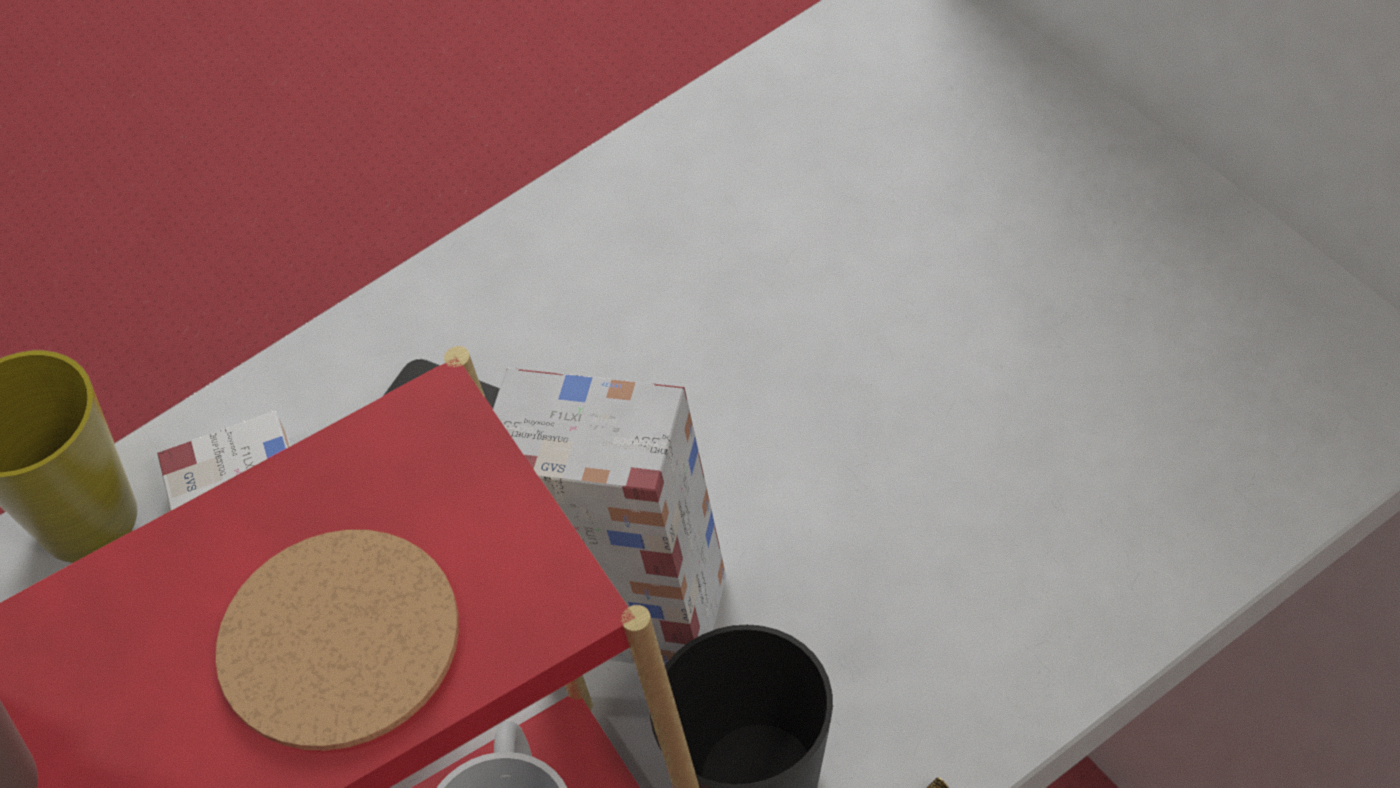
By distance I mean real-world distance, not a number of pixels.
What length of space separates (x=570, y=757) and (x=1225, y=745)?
88.0 cm

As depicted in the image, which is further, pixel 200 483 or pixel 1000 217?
pixel 1000 217

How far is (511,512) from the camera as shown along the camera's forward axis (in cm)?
84.9

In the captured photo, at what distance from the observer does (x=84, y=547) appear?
4.063 feet

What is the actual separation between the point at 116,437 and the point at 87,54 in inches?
26.45

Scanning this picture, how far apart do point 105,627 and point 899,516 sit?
0.502 meters

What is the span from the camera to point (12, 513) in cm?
120.4

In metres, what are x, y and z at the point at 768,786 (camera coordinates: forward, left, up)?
(1.026, -0.033, -0.190)

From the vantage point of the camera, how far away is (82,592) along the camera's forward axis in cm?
85.3

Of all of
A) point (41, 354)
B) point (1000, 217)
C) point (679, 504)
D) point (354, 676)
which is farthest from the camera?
point (1000, 217)

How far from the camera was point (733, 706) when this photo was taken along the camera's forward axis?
111.8 centimetres

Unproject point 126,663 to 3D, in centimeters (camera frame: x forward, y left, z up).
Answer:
(83.0, 22.5, -10.5)

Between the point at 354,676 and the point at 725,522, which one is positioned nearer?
the point at 354,676

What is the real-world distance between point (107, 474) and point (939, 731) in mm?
492

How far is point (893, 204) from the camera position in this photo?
52.64 inches

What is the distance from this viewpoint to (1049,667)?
1134 mm

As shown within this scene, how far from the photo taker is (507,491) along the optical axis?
0.856 m
